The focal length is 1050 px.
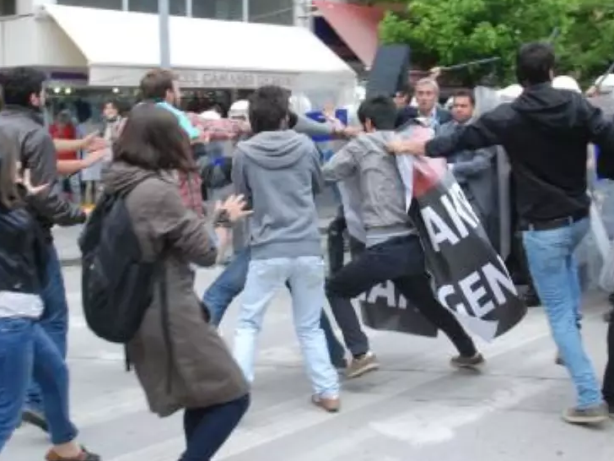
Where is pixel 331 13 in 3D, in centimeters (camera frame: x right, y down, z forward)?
(51, -450, 2168)

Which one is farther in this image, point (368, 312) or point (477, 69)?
point (477, 69)

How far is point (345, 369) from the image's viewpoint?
21.1 ft

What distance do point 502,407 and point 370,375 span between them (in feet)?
3.52

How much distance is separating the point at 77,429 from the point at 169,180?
180 centimetres

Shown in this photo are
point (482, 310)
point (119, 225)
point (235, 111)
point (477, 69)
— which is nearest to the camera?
point (119, 225)

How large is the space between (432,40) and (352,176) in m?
14.8

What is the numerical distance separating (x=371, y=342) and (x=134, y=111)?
12.0 feet

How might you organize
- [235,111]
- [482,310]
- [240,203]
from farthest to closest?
[235,111]
[482,310]
[240,203]

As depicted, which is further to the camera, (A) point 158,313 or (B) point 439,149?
(B) point 439,149

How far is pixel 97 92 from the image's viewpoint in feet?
61.9

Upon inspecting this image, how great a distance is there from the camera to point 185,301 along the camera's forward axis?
4.04 m

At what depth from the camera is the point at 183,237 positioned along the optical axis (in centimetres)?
396

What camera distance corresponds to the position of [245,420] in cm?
568

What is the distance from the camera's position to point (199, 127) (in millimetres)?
7291

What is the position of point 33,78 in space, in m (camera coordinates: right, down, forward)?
(-1.31, -0.73, 5.15)

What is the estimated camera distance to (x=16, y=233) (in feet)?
13.8

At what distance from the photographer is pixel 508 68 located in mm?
21027

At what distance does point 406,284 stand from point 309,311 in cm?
92

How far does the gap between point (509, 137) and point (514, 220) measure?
3573 millimetres

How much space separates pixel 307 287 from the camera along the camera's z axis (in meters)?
5.58

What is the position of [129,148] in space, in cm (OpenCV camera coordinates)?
(-68, -32, 409)

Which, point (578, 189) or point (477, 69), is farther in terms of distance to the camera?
point (477, 69)
